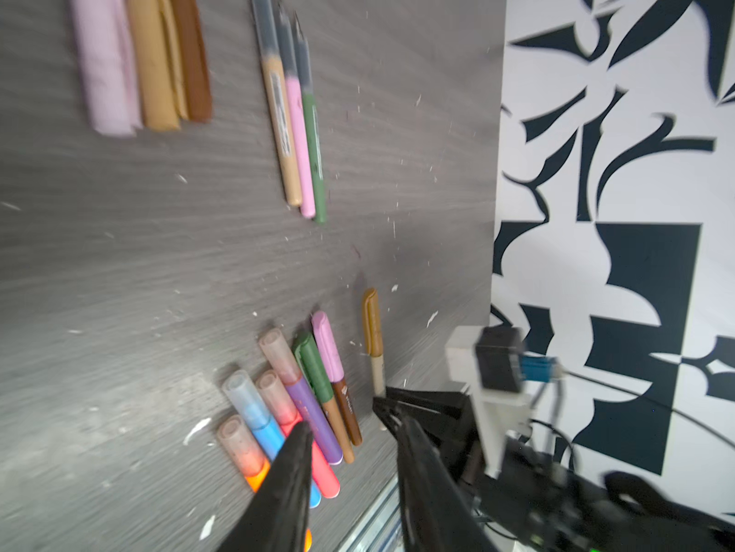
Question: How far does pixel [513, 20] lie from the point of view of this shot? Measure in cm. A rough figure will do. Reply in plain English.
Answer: I'd say 60 cm.

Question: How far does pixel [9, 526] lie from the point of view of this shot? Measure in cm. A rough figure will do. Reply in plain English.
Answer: I'd say 12 cm.

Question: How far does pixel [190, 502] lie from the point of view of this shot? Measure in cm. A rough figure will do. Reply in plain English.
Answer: I'd say 17 cm.

